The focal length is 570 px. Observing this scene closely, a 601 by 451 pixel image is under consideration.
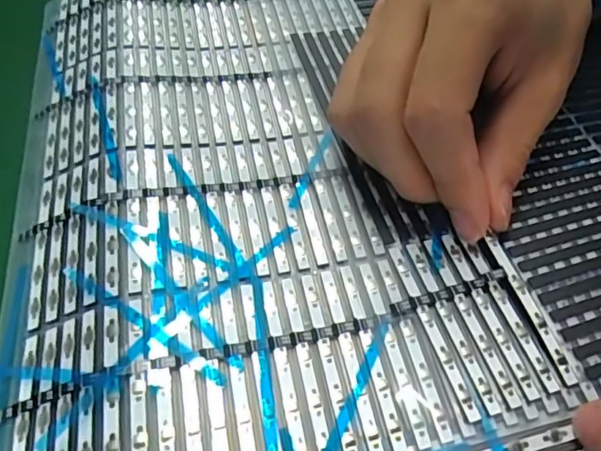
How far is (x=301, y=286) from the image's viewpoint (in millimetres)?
188

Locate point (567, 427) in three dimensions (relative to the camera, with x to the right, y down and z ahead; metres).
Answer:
(0.075, 0.057, 0.158)

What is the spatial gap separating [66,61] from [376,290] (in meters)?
0.176

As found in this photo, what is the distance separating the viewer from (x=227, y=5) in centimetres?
28.4

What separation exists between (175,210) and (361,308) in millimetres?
72

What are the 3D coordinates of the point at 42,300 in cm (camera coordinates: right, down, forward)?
(-7.9, 2.3, 18.9)

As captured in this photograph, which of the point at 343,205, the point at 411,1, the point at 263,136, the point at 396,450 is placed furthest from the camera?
the point at 263,136

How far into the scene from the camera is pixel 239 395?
0.541 feet

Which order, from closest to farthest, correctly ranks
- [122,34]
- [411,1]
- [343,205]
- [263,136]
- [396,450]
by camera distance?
1. [396,450]
2. [411,1]
3. [343,205]
4. [263,136]
5. [122,34]

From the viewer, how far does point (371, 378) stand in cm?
16.8

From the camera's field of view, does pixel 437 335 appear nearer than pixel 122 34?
Yes

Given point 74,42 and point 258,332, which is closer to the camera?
point 258,332

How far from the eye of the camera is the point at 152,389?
16.3cm

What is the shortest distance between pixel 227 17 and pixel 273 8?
0.080ft

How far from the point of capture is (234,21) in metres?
0.275

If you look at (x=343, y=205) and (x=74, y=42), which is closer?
(x=343, y=205)

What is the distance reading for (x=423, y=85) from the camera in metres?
0.171

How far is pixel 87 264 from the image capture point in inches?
7.44

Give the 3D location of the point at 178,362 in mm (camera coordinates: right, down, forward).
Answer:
(-34, 38, 169)

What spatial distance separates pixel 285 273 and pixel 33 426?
80 millimetres

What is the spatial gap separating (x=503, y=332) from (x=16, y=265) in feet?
0.534

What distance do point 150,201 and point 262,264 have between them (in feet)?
0.149

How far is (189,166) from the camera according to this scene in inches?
8.49
